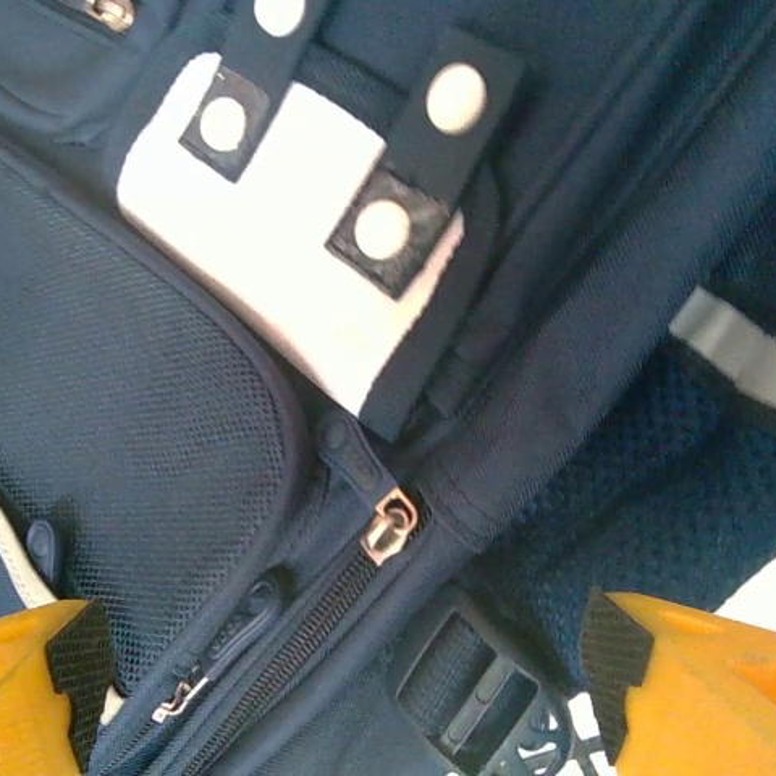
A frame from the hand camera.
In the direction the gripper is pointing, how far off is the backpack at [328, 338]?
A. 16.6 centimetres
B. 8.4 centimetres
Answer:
B
